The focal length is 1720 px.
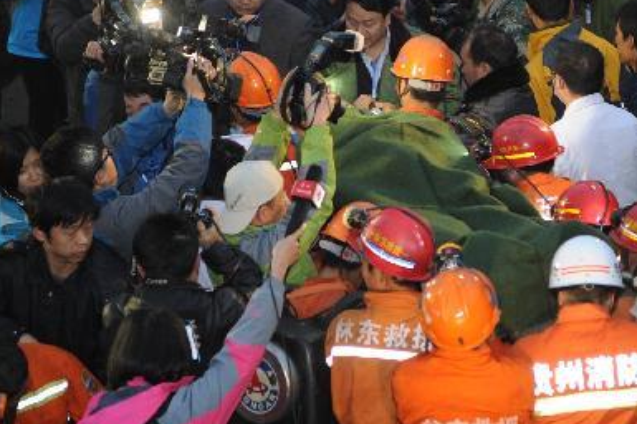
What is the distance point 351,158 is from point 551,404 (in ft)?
5.06

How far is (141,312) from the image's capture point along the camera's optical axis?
5520mm

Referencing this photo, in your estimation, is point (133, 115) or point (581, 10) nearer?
point (133, 115)

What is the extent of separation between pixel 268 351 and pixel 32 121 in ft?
14.3

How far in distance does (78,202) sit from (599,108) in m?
2.25

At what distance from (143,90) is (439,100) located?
1.24 meters

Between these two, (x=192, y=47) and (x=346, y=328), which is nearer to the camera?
(x=346, y=328)

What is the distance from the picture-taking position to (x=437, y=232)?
615cm

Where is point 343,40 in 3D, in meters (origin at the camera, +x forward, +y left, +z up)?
(7.13, -0.10, 0.71)

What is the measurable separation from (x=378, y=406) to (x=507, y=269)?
0.67 meters

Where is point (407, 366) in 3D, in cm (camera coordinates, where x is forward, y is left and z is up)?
(548, -28, -49)

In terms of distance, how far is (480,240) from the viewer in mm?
6073

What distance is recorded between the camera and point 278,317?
18.8 ft

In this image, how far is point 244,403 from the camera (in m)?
5.89

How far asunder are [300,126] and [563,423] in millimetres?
1749

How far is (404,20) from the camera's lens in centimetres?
847

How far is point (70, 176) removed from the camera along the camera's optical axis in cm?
661

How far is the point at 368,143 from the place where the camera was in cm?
663

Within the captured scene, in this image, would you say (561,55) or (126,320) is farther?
(561,55)

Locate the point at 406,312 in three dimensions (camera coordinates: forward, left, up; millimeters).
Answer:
(5767, -294, -334)

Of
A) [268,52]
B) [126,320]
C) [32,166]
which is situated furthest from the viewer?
[268,52]

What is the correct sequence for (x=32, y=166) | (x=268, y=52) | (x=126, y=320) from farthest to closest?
(x=268, y=52)
(x=32, y=166)
(x=126, y=320)

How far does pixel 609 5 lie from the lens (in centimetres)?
845
